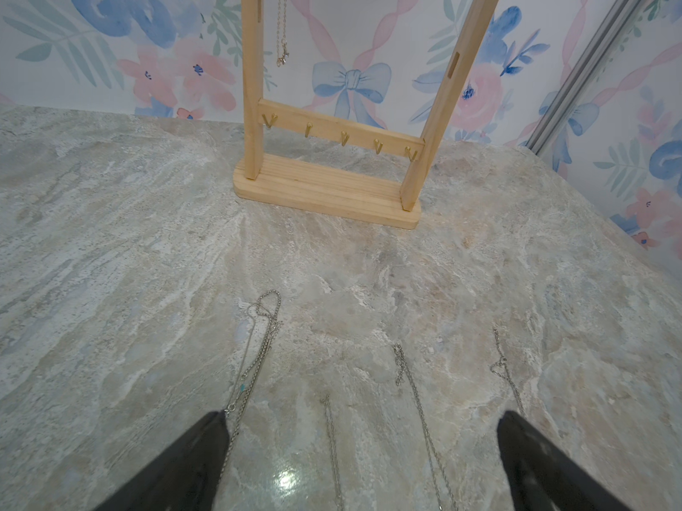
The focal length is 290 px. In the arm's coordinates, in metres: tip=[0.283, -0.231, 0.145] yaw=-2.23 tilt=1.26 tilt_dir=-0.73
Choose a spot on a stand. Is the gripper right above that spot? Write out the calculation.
Stand: at (327, 186)
Going straight down, the gripper lands at: (317, 492)
Offset right in the picture ~ -0.024 m, ignoring height (the point only appears right of the landing spot because of the viewpoint)
Offset up in the picture ~ 0.309 m
Picture right, in the arm's axes = (cos(yaw), sin(yaw)) = (cos(-2.23), sin(-2.23)) = (-0.612, -0.790)
Picture up, in the arm's axes = (-sin(yaw), cos(yaw)) = (0.790, -0.612)
Move = offset right * picture right + offset up * picture up = -0.024 * (-0.612, -0.790) + 0.309 * (0.790, -0.612) = (0.259, -0.170) m
Target = tip + move = (0.283, -0.231) + (0.259, -0.170) = (0.542, -0.401) m
Length of the move = sqrt(0.259**2 + (-0.170)**2) = 0.310 m
Lined up (within 0.02 m)? 0.310 >= 0.02, so no
